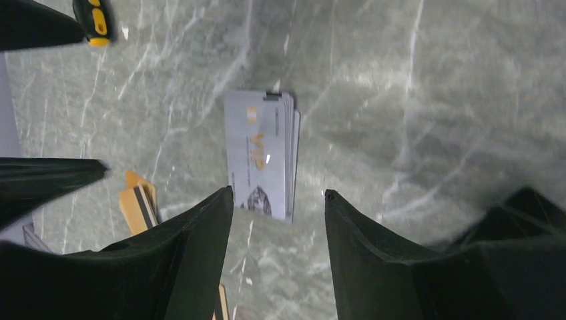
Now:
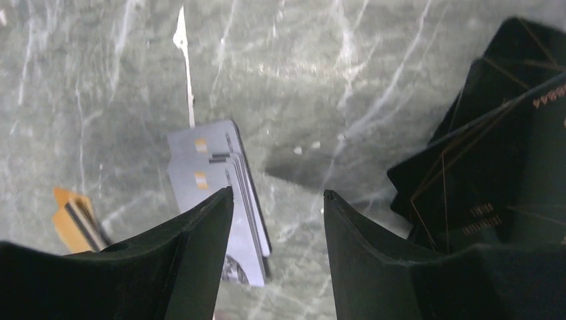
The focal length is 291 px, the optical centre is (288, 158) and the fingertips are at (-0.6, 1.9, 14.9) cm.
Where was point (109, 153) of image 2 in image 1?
[183, 160]
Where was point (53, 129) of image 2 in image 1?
[141, 127]
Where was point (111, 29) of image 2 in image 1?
[215, 74]
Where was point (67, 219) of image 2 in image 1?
[133, 197]
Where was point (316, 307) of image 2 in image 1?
out of view
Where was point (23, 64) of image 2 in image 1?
[132, 71]
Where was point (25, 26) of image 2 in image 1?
[143, 46]
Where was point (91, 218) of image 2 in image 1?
[153, 202]
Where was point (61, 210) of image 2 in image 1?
[130, 189]
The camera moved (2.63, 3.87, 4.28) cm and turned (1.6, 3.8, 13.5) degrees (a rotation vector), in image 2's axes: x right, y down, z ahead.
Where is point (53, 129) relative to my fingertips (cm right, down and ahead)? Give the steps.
In image 1: (141, 127)
Lens distortion: small
Corrected for the turn = (141, 127) rotated by (-1.6, -3.8, -13.5) degrees = (114, 173)
Disparity in x = 114 − 53 = 61 px
Pixels from centre = 114 − 288 = -174 px
Depth = (focal length × move right − pixels from centre × move ahead) / disparity = (291 × 2.63 − (-174) × 4.28) / 61 = (765.33 − (-744.72)) / 61 = 1510.05 / 61 = 24.8 cm
Right of the camera ≈ -20.3 cm
Down from the camera ≈ -2.6 cm
From the fingertips = (right, down, depth) − fingertips = (-20.3, -2.6, 24.8) − (-0.6, 1.9, 14.9) = (-19.7, -4.5, 9.9) cm
Would closing now pinch that exact spot? no
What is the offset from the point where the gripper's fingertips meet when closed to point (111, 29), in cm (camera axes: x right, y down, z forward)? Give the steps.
In image 1: (215, 74)
Lens distortion: small
Corrected for the turn = (215, 74) rotated by (-1.6, -3.8, -13.5) degrees = (178, 103)
Disparity in y = 103 − 29 = 74 px
Pixels from centre = 103 − 158 = -55 px
Depth = (focal length × move down − pixels from centre × move ahead) / disparity = (291 × 3.87 − (-55) × 4.28) / 74 = (1126.17 − (-235.4)) / 74 = 1361.57 / 74 = 18.4 cm
Right of the camera ≈ -11.3 cm
Down from the camera ≈ -8.3 cm
From the fingertips = (right, down, depth) − fingertips = (-11.3, -8.3, 18.4) − (-0.6, 1.9, 14.9) = (-10.7, -10.2, 3.5) cm
Would closing now pinch that exact spot? no
